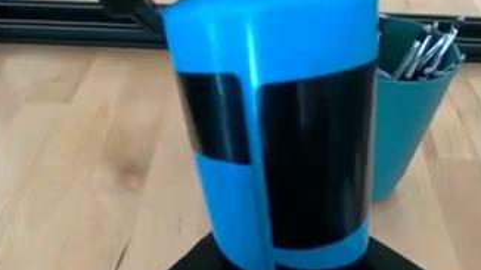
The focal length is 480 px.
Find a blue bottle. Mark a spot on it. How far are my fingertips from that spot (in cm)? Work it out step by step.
Where the fingertips would meet: pixel (293, 249), depth ≈ 10.9 cm
Blue bottle: pixel (270, 30), depth ≈ 6.5 cm
Ahead = object depth − fingertip depth = 6.5 − 10.9 = -4.4 cm
Right of the fingertips ≈ -0.7 cm
Down from the fingertips ≈ -3.7 cm
Distance = √(ahead² + right² + down²) = √((-4.4)² + (-0.7)² + (-3.7)²) = 5.8 cm
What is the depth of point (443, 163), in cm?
41.3
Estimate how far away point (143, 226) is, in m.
0.36
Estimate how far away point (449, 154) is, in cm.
42.1
